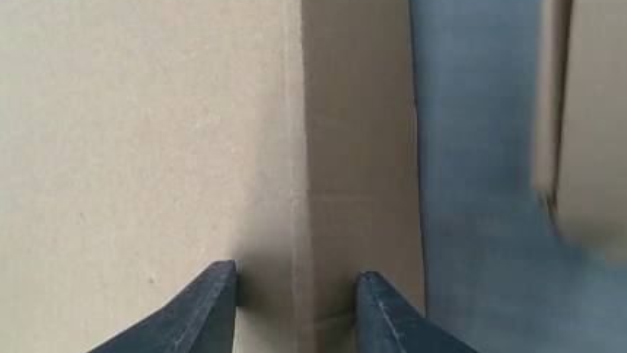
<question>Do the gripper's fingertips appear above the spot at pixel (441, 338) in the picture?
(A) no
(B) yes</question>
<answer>B</answer>
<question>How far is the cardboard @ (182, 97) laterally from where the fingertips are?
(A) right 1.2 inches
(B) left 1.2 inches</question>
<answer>B</answer>
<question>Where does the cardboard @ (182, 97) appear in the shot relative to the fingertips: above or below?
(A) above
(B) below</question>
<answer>A</answer>
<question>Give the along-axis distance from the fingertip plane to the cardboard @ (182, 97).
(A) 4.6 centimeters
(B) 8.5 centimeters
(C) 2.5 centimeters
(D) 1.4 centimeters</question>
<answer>A</answer>
